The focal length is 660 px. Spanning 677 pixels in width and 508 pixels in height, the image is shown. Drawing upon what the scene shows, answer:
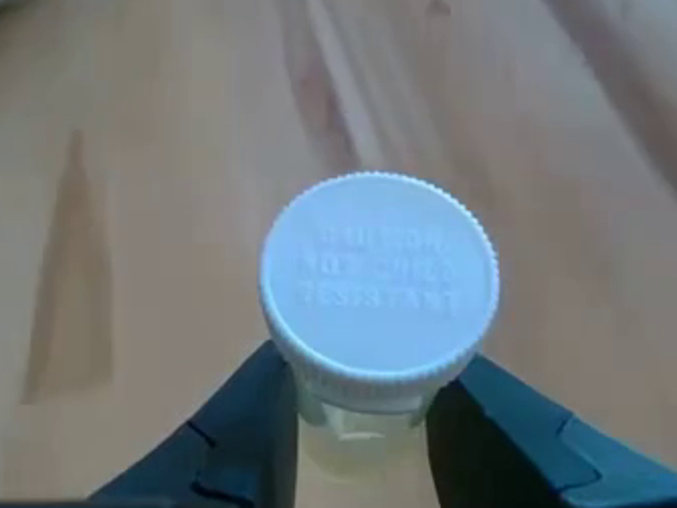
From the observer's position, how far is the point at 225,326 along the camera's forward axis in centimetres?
20.4

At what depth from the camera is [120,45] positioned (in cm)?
28.7

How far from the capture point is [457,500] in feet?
0.28

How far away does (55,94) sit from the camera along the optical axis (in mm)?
277

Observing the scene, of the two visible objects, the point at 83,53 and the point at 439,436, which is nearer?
the point at 439,436

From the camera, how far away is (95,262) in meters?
0.23

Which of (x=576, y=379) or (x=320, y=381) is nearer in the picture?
(x=320, y=381)

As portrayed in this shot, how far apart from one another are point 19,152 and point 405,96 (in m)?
0.16

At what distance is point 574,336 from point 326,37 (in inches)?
6.13

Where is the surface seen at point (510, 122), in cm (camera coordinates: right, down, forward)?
(5.9, -4.5, 22.9)

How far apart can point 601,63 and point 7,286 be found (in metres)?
0.23

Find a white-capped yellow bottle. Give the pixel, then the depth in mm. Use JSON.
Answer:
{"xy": [380, 300], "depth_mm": 71}

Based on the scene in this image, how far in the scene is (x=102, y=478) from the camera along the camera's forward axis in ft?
0.60

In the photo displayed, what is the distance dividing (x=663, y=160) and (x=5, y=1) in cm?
29.2

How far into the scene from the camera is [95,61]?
0.28 meters

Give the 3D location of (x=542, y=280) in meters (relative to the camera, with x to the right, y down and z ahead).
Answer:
(0.060, 0.008, 0.196)

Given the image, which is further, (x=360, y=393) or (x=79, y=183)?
(x=79, y=183)

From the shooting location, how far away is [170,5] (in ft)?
0.97
